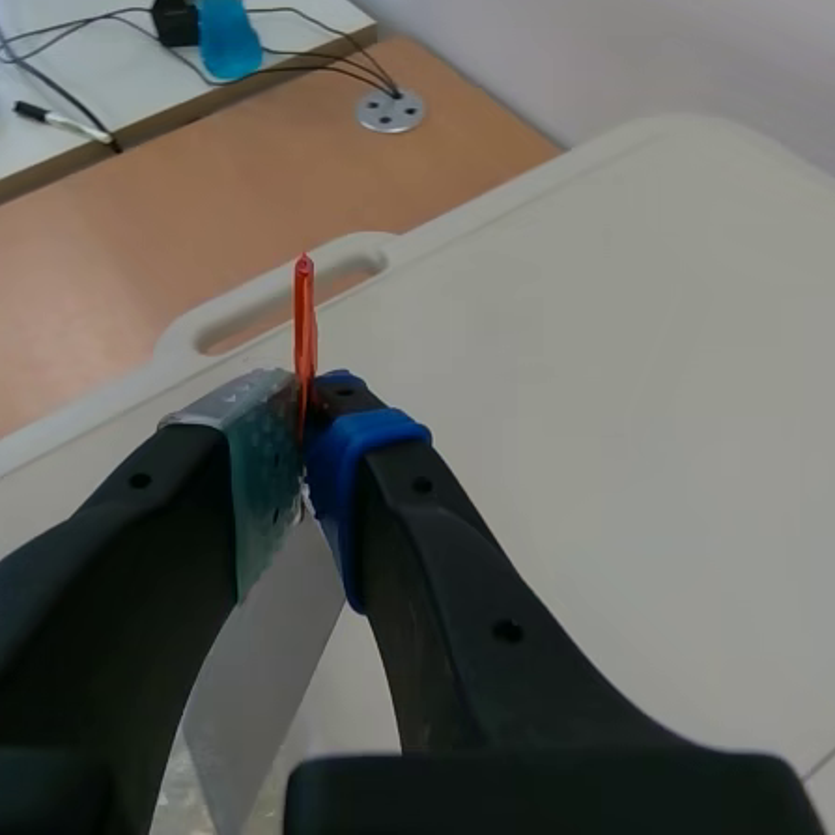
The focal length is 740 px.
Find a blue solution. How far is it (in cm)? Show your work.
Location: (232, 51)
Edge pixels: (201, 42), (250, 23)
Size in the image = √((250 − 201)² + (42 − 23)²) = 53 px
Physical size ≈ 5.8 cm
Depth = focal length × physical size ÷ size in the image = 740 × 5.8 ÷ 53 = 81.0 cm
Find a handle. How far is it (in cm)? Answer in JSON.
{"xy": [352, 254], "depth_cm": 37.6}
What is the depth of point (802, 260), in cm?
35.0
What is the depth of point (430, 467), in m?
0.10
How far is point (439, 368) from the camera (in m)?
0.33
